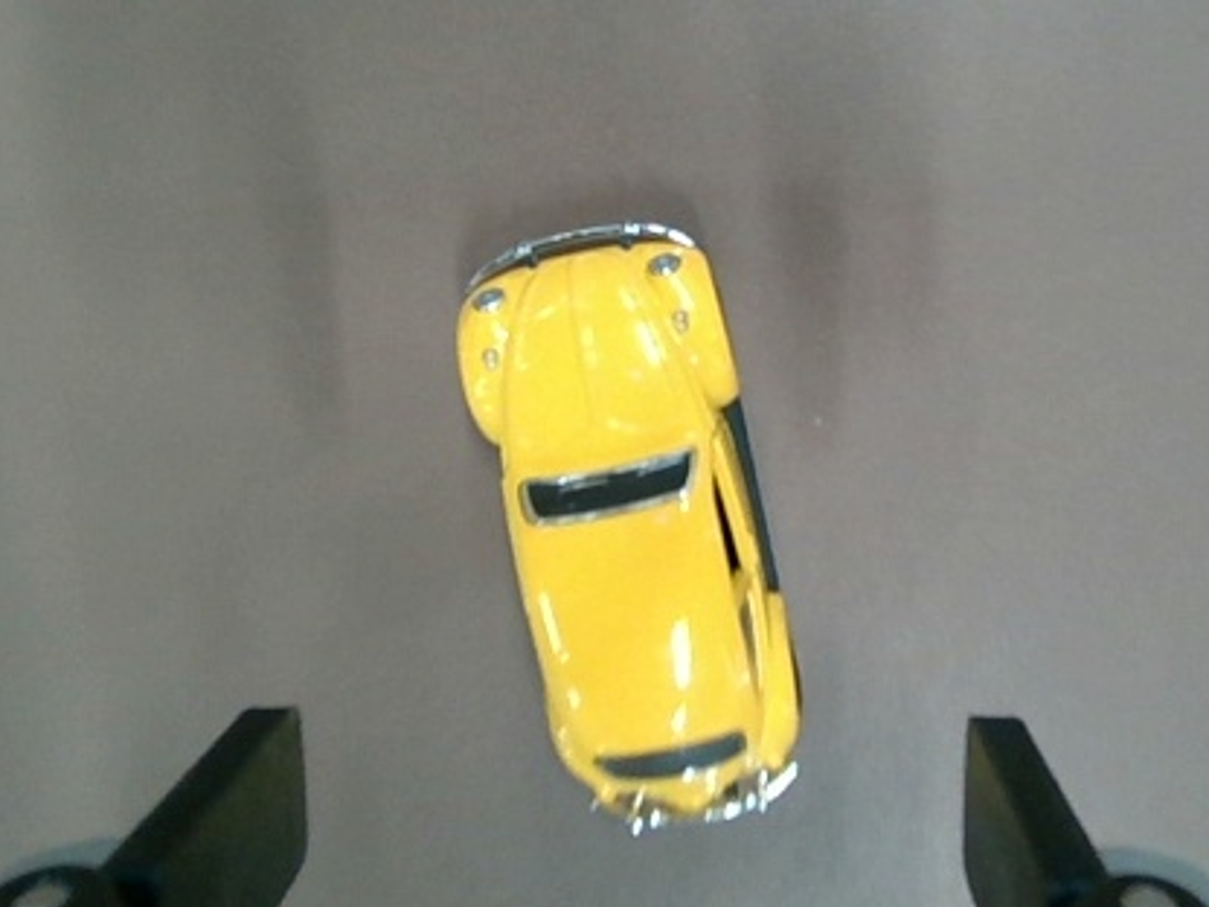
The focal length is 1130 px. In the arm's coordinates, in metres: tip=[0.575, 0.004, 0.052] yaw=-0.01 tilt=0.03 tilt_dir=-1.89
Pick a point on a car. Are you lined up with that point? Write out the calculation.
Car: pixel (632, 550)
Spot straight below the gripper: (653, 676)
Offset right in the picture: about -0.002 m
Offset up in the picture: about 0.022 m
Picture right, in the arm's axes = (cos(yaw), sin(yaw)) = (cos(-0.01), sin(-0.01)) = (1.000, -0.010)
Picture up, in the arm's axes = (-sin(yaw), cos(yaw)) = (0.010, 1.000)
Move = offset right * picture right + offset up * picture up = -0.002 * (1.000, -0.010) + 0.022 * (0.010, 1.000) = (-0.002, 0.022) m
Target = tip + move = (0.575, 0.004) + (-0.002, 0.022) = (0.573, 0.026) m
Length of the move = sqrt((-0.002)^2 + 0.022^2) = 0.022 m
Lined up (within 0.02 m)? 0.022 >= 0.02, so no
